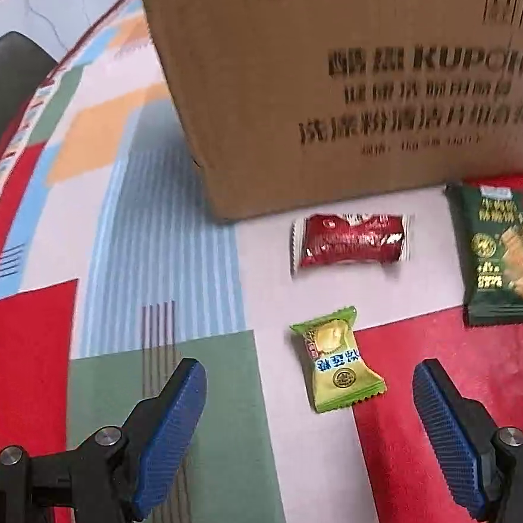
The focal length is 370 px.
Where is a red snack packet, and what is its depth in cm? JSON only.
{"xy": [348, 240], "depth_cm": 17.7}
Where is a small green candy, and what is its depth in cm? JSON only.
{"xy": [335, 360], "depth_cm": 14.8}
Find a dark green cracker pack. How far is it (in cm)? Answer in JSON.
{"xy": [506, 253], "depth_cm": 17.2}
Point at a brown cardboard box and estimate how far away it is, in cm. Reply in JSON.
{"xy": [373, 67], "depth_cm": 13.6}
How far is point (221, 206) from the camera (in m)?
0.191
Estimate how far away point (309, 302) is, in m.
0.179
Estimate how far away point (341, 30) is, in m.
0.120
